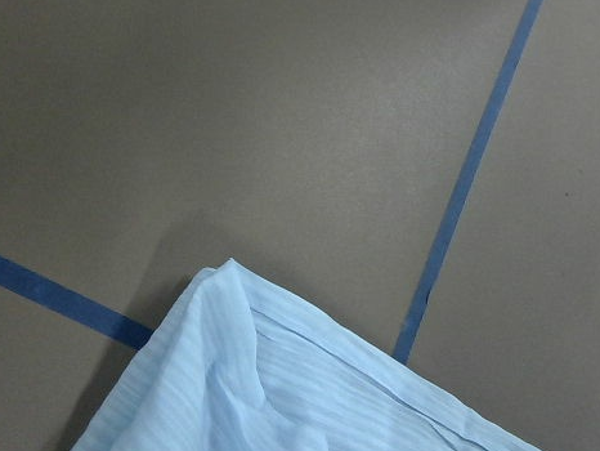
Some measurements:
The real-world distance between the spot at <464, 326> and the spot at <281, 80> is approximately 0.164 m.
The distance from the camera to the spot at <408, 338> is 0.311 m.
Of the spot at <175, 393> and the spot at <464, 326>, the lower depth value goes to the spot at <175, 393>.
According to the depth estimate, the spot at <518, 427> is 0.334 m from the camera.
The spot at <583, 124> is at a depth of 0.380 m.
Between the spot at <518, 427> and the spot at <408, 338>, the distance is 0.089 m.
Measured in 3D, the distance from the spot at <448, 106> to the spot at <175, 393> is 0.210 m.
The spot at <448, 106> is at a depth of 0.337 m.
